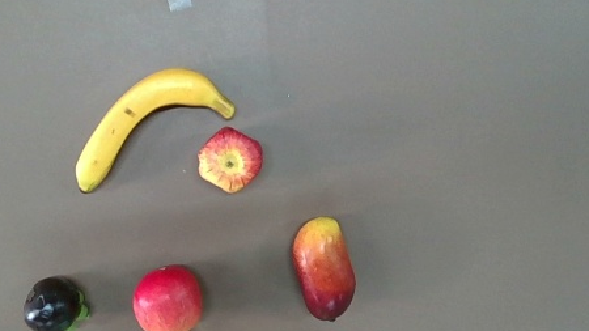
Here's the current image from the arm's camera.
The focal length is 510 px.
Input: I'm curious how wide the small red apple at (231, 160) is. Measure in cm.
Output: ~6.2 cm
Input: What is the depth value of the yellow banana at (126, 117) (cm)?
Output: ~52.9 cm
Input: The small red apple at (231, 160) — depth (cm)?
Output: ~52.1 cm
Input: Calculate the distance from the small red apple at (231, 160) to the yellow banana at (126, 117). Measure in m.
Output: ~0.119 m
